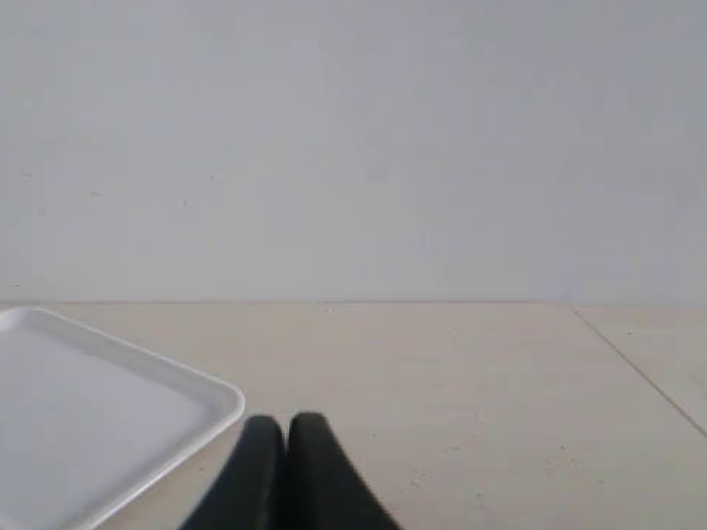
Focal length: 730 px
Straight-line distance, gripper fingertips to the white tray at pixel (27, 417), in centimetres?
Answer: 43.8
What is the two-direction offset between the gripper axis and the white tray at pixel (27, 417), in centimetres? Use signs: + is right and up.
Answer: -17.8, -20.2
